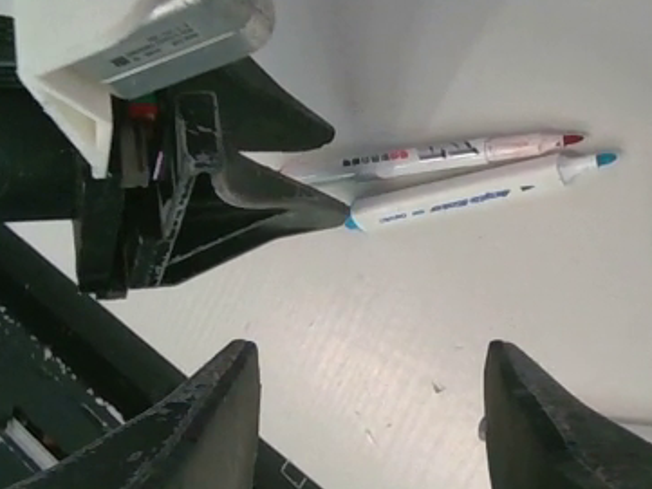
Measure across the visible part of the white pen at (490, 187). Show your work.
Real size ≈ 10.8 cm
Edges: (348, 219), (616, 159)
Size in the image = √((616 - 348)² + (219 - 159)²) = 275 px
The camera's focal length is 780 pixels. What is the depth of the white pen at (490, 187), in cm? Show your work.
Depth = focal length × real size / size in the image = 780 × 10.8 / 275 = 30.6 cm
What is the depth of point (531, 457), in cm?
10.0
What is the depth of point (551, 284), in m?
0.293
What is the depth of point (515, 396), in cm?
11.3
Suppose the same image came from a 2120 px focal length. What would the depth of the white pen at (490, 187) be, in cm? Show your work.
Depth = focal length × real size / size in the image = 2120 × 10.8 / 275 = 83.3 cm
